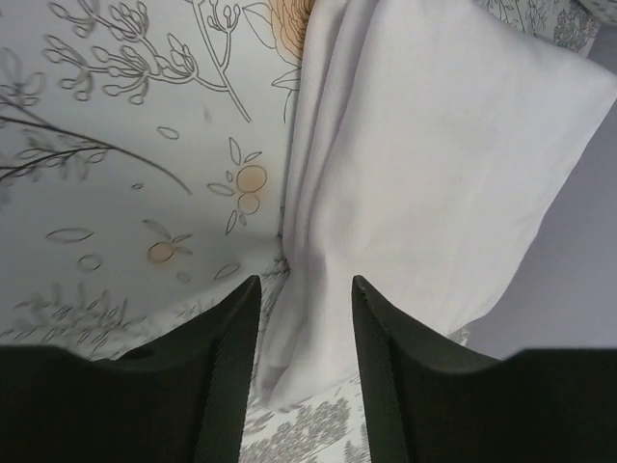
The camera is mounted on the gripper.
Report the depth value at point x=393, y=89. 142 mm
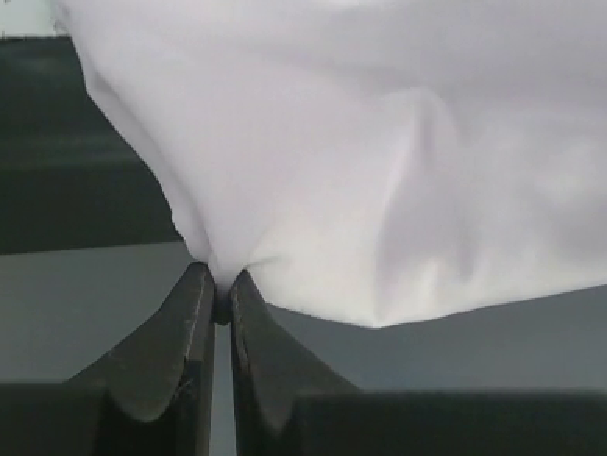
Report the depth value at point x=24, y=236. 294 mm
